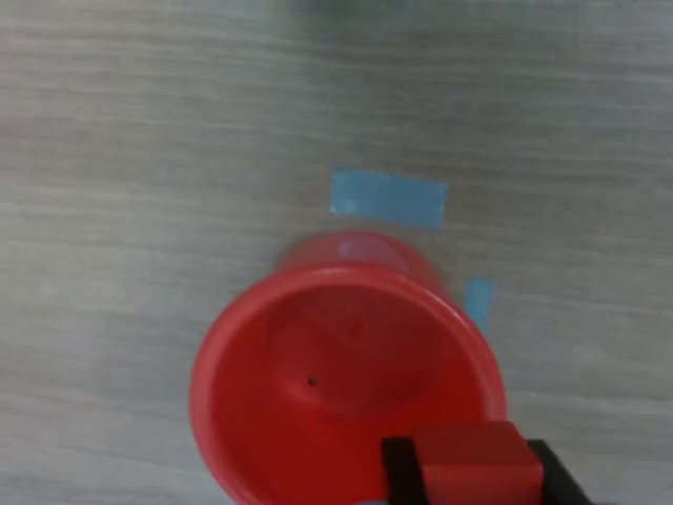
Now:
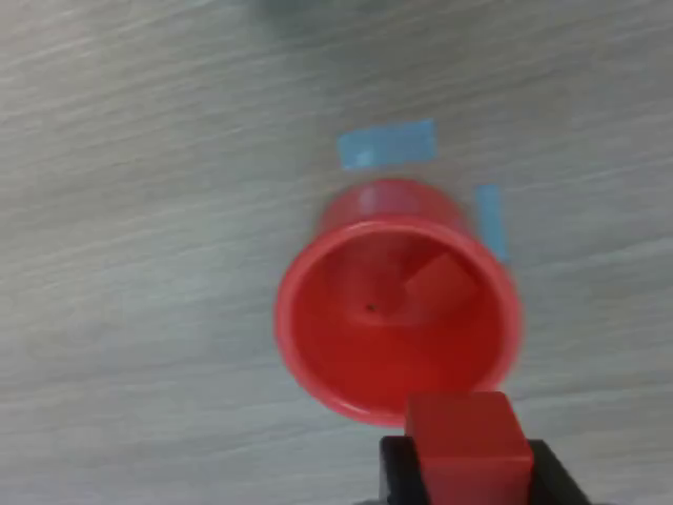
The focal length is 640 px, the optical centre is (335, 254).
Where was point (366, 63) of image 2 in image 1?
[394, 98]
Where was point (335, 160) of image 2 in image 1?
[324, 196]
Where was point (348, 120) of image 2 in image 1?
[353, 155]
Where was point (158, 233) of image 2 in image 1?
[84, 216]
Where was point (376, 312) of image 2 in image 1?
[314, 390]
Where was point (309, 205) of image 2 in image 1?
[276, 239]
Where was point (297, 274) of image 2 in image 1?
[242, 310]
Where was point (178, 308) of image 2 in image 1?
[76, 315]
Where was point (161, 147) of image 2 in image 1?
[123, 116]
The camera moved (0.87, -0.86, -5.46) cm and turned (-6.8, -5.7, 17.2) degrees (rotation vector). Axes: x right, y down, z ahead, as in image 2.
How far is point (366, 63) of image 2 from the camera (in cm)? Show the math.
Same point in image 1: (394, 98)
Lens distortion: small
Without the rotation = (394, 98) rotated by (6.8, 5.7, -17.2) degrees = (398, -7)
Parallax in y = -7 - 63 = -70 px
Pixels from centre = -7 - 254 = -261 px
Depth = (focal length × move down - pixels from centre × move ahead) / parallax = (640 × (-0.86) - (-261) × (-5.46)) / (-70) = (-550.4 - 1425.06) / (-70) = -1975.46 / (-70) = 28.2 cm
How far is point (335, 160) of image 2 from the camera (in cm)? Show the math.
Same point in image 1: (324, 196)
Lens distortion: small
Without the rotation = (324, 196) rotated by (6.8, 5.7, -17.2) degrees = (359, 116)
Parallax in y = 116 - 160 = -44 px
Pixels from centre = 116 - 254 = -138 px
Depth = (focal length × move down - pixels from centre × move ahead) / parallax = (640 × (-0.86) - (-138) × (-5.46)) / (-44) = (-550.4 - 753.48) / (-44) = -1303.88 / (-44) = 29.6 cm
